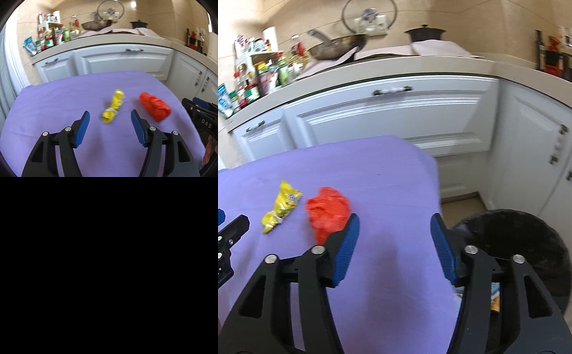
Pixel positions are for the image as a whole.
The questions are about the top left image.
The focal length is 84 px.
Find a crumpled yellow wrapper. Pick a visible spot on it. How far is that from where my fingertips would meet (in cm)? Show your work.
Where the fingertips would meet: pixel (109, 113), depth ≈ 13.1 cm
Crumpled yellow wrapper: pixel (113, 106), depth ≈ 19.3 cm
Forward = object depth - fingertip depth = 19.3 - 13.1 = 6.2 cm
Right of the fingertips ≈ 0.9 cm
Down from the fingertips ≈ 0.2 cm
Total distance = √(forward² + right² + down²) = √(6.2² + 0.9² + 0.2²) = 6.3 cm
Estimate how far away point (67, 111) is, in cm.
20.8
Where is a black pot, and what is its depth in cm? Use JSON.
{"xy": [139, 23], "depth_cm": 58.3}
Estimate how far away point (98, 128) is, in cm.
17.0
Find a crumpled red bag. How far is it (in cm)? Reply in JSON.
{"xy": [154, 105], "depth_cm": 15.9}
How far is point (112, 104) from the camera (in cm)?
19.7
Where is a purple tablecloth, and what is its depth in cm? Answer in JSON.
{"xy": [68, 98], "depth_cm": 25.2}
